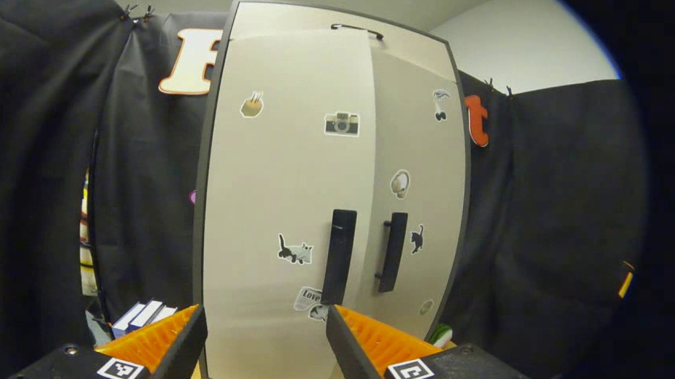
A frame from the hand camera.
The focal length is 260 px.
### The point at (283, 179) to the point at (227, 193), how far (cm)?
9.0 centimeters

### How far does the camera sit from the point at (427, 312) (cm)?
45.7 centimeters

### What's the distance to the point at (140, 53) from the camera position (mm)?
554 millimeters

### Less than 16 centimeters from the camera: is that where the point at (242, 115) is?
no

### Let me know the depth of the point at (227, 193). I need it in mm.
347 millimeters

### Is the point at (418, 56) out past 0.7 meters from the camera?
no

